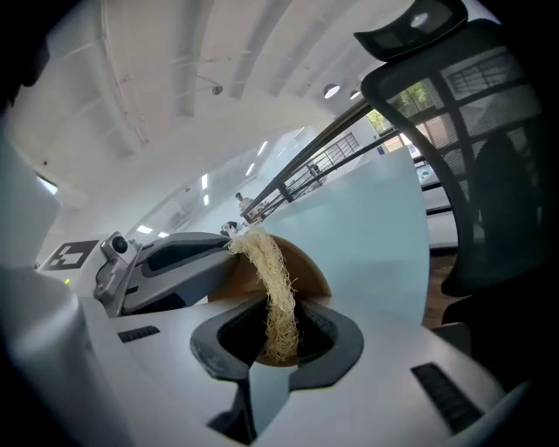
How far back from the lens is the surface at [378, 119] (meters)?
4.204 meters

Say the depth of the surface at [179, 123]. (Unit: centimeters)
191.6 centimeters

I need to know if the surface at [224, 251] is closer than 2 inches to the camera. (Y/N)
N

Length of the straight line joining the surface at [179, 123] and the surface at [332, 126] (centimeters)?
306.8 centimeters

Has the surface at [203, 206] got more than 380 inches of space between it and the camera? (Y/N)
N

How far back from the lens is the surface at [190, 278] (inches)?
3.1 inches

